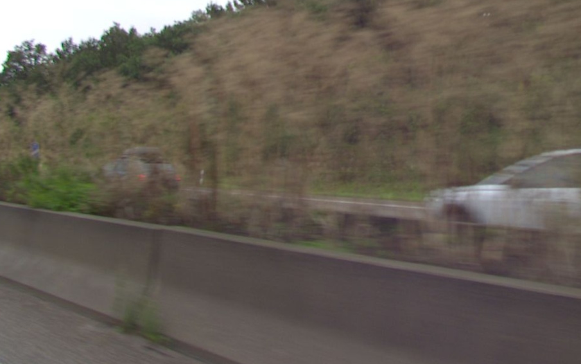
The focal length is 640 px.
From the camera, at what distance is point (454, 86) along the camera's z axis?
12.7 ft

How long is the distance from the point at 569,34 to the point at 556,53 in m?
0.53

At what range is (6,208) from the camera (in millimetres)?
8147

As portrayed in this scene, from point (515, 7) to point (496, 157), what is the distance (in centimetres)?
116

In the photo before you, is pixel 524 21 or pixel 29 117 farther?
pixel 29 117

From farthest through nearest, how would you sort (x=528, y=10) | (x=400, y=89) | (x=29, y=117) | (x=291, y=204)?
(x=29, y=117), (x=291, y=204), (x=400, y=89), (x=528, y=10)

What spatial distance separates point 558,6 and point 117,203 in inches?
213

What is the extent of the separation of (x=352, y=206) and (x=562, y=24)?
2.91m

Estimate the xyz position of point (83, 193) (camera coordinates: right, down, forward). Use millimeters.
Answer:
(-2225, 105, 7549)

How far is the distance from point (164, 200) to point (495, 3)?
188 inches

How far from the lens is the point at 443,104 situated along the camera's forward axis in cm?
461

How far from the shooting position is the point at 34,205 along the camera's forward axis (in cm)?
811

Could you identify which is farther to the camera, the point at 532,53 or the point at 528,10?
the point at 532,53

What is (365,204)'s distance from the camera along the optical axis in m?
5.52

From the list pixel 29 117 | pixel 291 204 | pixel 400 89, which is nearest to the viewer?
pixel 400 89

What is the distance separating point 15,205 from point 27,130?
1878 millimetres

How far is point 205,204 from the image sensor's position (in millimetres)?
7201

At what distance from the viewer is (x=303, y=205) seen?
640 centimetres

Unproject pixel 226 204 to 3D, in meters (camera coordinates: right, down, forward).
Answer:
(-0.66, 0.23, 7.25)

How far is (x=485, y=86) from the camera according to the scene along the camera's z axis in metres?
4.09

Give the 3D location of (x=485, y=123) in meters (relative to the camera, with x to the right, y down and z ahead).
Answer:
(1.29, -0.37, 4.06)

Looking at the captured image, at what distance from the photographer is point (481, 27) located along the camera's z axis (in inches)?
146

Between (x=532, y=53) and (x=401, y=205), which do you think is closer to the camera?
(x=532, y=53)
